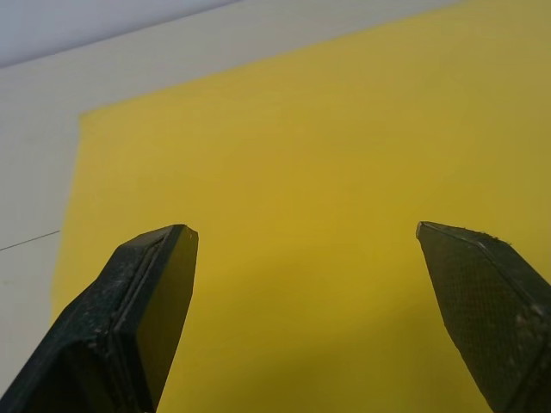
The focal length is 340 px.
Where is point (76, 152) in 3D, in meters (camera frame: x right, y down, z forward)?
(-0.169, -0.050, 0.287)

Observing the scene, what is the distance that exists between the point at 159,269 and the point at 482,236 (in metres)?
0.071

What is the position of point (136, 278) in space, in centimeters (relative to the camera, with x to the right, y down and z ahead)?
(-2.7, 1.3, 6.5)

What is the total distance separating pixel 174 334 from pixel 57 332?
25mm

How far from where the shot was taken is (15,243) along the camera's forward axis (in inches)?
8.71

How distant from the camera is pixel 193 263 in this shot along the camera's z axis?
0.316 ft

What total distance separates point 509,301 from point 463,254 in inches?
0.63

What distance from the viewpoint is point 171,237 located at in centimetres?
8.0

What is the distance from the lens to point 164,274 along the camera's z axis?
0.227ft

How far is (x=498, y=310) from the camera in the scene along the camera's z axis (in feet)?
0.214

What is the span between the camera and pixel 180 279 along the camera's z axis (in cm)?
8.2

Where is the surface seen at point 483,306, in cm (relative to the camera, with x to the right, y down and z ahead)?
(4.3, 1.9, 7.0)

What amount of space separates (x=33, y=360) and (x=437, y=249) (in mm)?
89

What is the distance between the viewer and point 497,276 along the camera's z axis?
0.066 metres

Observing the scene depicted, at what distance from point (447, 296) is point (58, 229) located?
232 mm

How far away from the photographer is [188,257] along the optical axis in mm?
91

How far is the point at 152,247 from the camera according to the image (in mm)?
75

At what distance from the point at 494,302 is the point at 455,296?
0.048 feet
